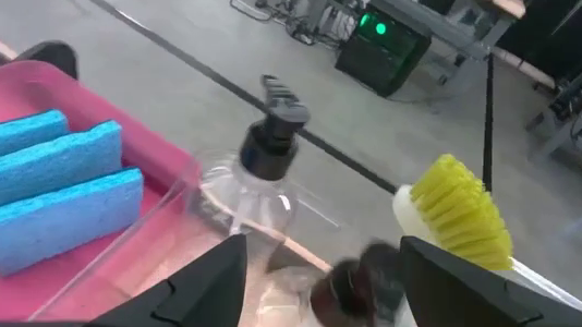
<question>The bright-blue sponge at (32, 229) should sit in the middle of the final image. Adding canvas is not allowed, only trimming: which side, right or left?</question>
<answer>right</answer>
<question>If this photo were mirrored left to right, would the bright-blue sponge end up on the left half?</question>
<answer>no</answer>
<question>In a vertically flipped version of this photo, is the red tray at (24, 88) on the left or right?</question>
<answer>left</answer>
